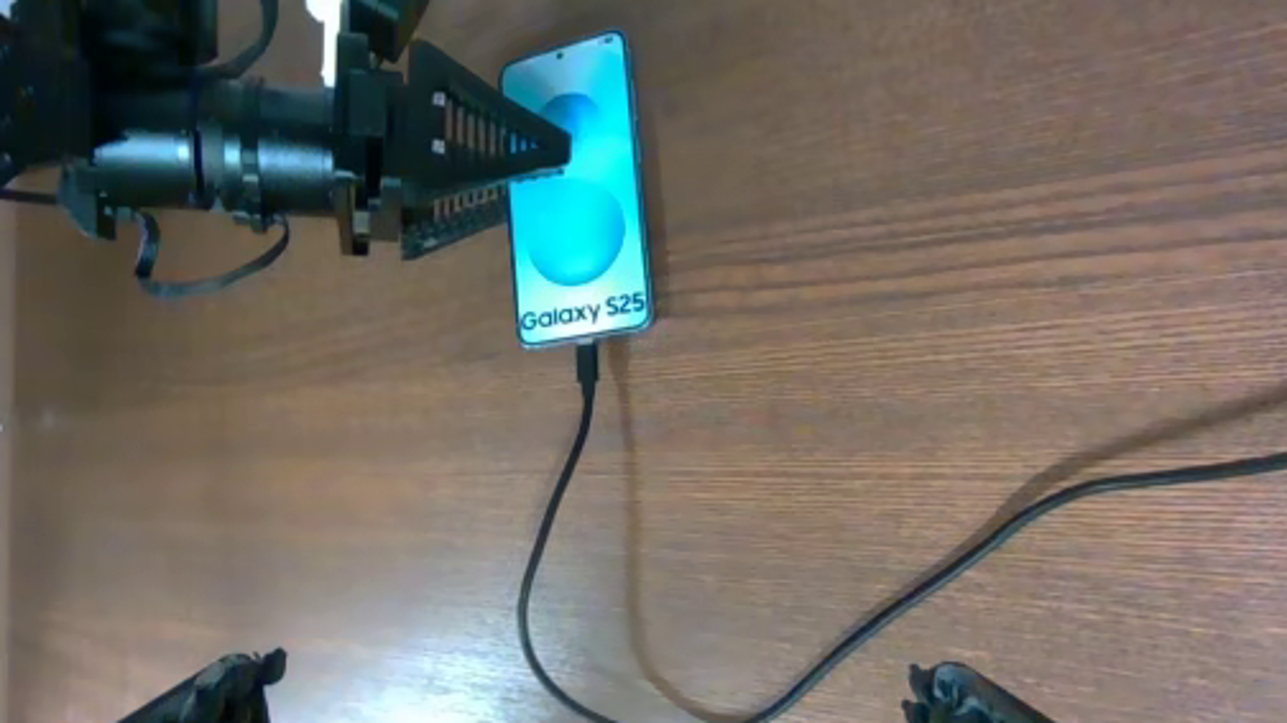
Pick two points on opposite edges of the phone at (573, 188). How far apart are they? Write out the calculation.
Actual size ≈ 14.9 cm
Edges: (561, 46), (587, 339)
Size in pixels = √((587 − 561)² + (339 − 46)²) = 294 px
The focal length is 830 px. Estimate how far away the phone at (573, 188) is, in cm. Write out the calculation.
Depth = focal length × actual size ÷ size in pixels = 830 × 14.9 ÷ 294 = 42.1 cm
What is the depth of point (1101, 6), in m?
0.285
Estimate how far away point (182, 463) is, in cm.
64.3
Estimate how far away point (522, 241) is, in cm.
42.1
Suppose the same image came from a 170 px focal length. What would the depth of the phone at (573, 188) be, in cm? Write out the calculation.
Depth = focal length × actual size ÷ size in pixels = 170 × 14.9 ÷ 294 = 8.6 cm
